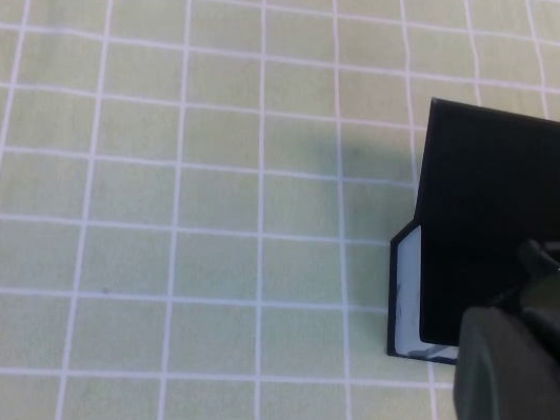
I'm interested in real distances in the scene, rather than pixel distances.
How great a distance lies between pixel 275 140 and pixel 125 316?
5.51 inches

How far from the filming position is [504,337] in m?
0.097

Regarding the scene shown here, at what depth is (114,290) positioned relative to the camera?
33.8 cm

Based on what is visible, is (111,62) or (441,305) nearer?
(441,305)

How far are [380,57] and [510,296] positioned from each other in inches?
7.36

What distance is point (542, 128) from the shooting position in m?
0.352

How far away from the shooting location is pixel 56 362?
1.043ft

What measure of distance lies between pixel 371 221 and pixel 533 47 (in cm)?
19.3

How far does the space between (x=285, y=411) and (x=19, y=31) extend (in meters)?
0.275

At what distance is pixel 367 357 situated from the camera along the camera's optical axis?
348mm

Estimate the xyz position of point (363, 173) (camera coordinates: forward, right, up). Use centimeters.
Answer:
(39.6, 5.2, 2.3)

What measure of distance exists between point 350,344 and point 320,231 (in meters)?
0.068

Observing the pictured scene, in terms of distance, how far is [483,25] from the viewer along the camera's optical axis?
46.3cm

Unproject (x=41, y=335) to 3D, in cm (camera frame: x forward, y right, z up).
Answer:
(32.2, -12.1, -6.4)

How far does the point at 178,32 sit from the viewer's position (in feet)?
1.353

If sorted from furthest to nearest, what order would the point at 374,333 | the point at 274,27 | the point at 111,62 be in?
the point at 274,27 > the point at 111,62 > the point at 374,333

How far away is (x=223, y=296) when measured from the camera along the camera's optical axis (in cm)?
34.8

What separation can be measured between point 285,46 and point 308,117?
54mm

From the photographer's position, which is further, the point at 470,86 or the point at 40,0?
the point at 470,86

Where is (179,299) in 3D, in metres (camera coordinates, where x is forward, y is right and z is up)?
(0.342, -0.054, -0.049)

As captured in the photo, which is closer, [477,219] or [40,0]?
[477,219]

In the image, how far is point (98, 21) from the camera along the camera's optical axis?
40.4 centimetres

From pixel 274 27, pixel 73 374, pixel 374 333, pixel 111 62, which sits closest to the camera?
pixel 73 374
